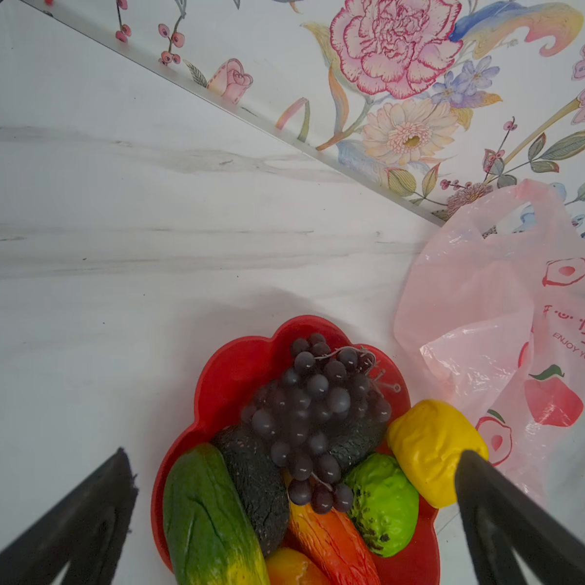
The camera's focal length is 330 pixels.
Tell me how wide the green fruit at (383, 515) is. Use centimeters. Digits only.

5.4

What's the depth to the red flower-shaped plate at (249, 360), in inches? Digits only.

11.0

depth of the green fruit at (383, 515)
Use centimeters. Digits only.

25.1

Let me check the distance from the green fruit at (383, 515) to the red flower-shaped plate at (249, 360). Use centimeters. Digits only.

15.2

